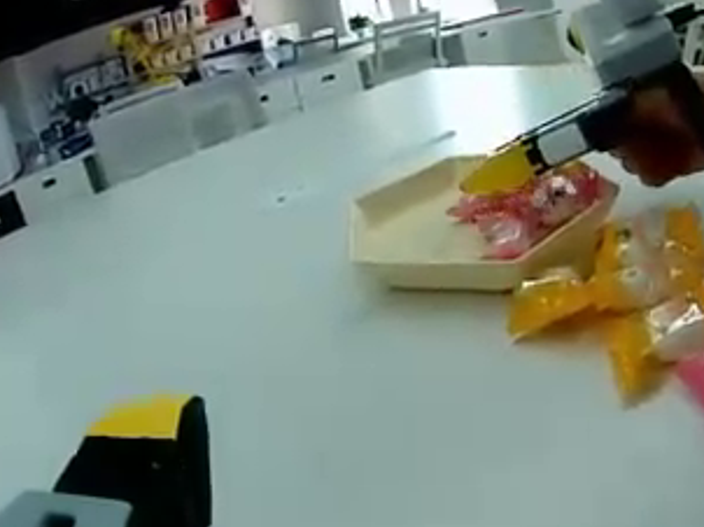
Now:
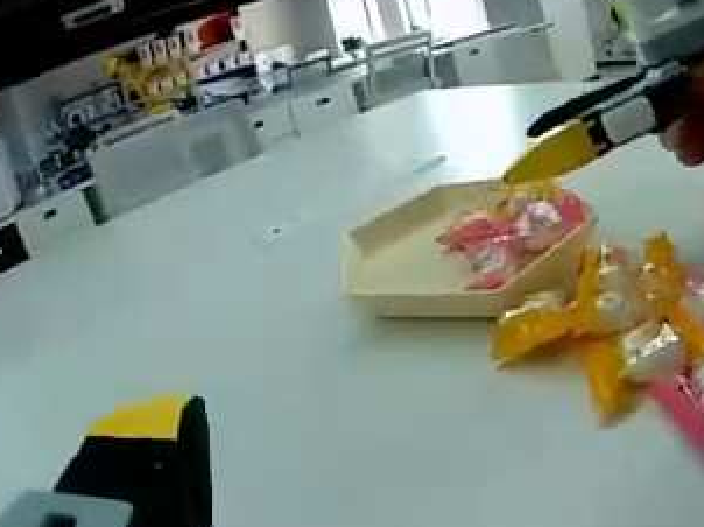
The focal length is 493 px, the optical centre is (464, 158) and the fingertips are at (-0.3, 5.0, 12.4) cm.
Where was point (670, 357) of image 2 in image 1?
[696, 335]
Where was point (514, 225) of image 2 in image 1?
[529, 197]
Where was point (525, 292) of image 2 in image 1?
[542, 266]
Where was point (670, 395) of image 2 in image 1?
[697, 373]
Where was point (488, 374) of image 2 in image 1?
[504, 347]
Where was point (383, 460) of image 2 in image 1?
[391, 435]
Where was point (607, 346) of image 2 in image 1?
[630, 322]
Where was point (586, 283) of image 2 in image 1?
[605, 258]
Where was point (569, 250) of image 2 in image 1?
[587, 225]
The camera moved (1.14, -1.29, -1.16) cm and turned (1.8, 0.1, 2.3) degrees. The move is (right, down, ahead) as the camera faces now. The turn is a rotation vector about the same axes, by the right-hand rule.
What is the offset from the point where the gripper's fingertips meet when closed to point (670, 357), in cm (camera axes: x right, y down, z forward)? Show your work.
Match in image 1: (696, 335)
Lens distortion: too large to triangulate
Estimated depth ≈ 21.4 cm
Right of the camera ≈ 10.1 cm
Down from the camera ≈ 9.8 cm
Offset = (right, down, depth) - fingertips = (10.1, 9.8, 21.4) - (-0.3, 5.0, 12.4) = (10.4, 4.8, 9.0) cm
Would the fingertips close on that exact spot? no
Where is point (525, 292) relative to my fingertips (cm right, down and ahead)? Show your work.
Match in image 1: (542, 266)
Lens distortion: small
Without the rotation = (542, 266) rotated by (-1.8, -0.1, -2.3) degrees = (546, 279)
Shift in x = 546 - 525 = 21 px
Pixels from centre = 546 - 464 = 82 px
Depth = (focal length * move right - pixels from centre * move ahead) / shift = (493 * 1.14 - 82 * (-1.16)) / 21 = (562.02 - (-95.12)) / 21 = 657.14 / 21 = 31.3 cm
Right of the camera ≈ 4.0 cm
Down from the camera ≈ 8.8 cm
Offset = (right, down, depth) - fingertips = (4.0, 8.8, 31.3) - (-0.3, 5.0, 12.4) = (4.3, 3.8, 18.9) cm
Would the fingertips close on that exact spot? no
